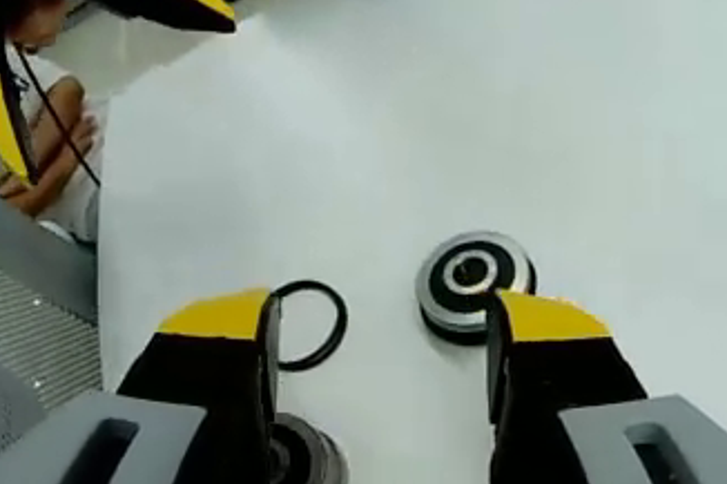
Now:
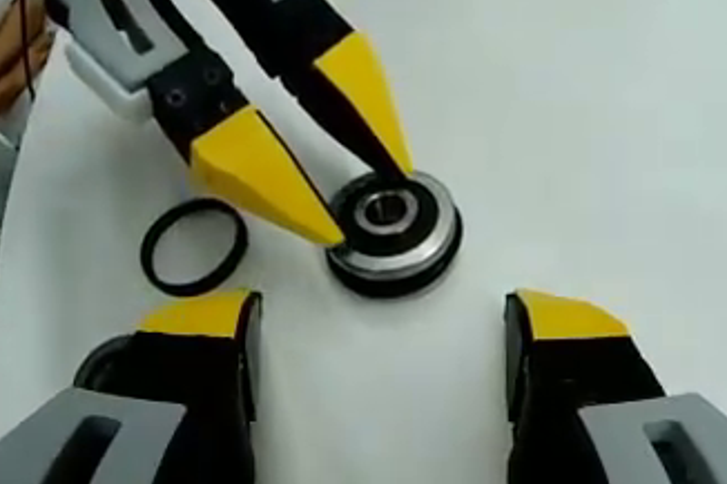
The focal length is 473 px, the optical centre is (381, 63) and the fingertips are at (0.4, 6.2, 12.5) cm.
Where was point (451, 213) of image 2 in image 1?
[525, 266]
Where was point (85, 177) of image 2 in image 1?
[174, 265]
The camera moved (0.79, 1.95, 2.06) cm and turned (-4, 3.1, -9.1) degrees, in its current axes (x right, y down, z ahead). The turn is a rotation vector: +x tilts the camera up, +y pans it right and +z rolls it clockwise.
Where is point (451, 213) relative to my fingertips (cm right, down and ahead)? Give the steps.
Match in image 1: (525, 266)
Lens distortion: too large to triangulate
Depth ≈ 13.6 cm
Right of the camera ≈ 2.1 cm
Down from the camera ≈ 4.5 cm
Offset = (right, down, depth) - fingertips = (2.1, 4.5, 13.6) - (0.4, 6.2, 12.5) = (1.7, -1.7, 1.1) cm
Between the fingers? maybe
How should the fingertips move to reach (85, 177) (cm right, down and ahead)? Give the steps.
Match in image 1: (174, 265)
Lens distortion: too large to triangulate
Depth ≈ 19.9 cm
Right of the camera ≈ -14.9 cm
Down from the camera ≈ 5.7 cm
Offset = (right, down, depth) - fingertips = (-14.9, 5.7, 19.9) - (0.4, 6.2, 12.5) = (-15.3, -0.5, 7.4) cm
Between the fingers? no
